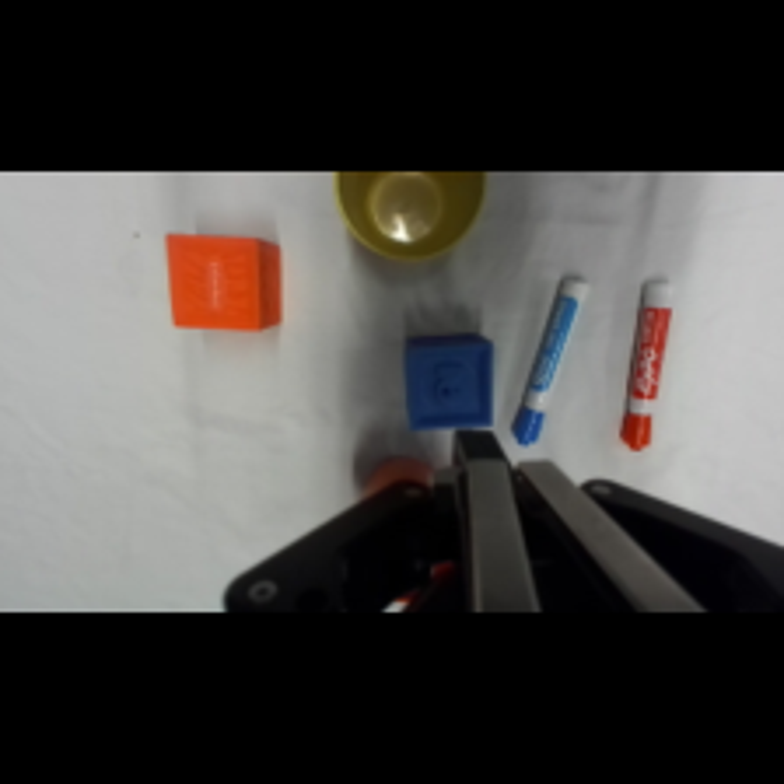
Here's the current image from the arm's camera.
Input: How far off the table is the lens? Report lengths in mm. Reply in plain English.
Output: It's 325 millimeters up.
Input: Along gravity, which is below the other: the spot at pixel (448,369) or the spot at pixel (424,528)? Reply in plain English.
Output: It's the spot at pixel (448,369).
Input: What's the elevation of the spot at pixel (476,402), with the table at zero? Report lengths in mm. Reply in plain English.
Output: Its height is 50 millimeters.
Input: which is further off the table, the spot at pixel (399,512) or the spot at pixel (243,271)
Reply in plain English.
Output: The spot at pixel (399,512) is higher.
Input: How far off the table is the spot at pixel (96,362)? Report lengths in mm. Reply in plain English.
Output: It's 0 millimeters up.
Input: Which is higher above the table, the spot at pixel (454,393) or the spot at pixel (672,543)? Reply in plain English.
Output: The spot at pixel (672,543) is higher.
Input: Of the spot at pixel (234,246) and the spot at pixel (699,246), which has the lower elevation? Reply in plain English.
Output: It's the spot at pixel (699,246).
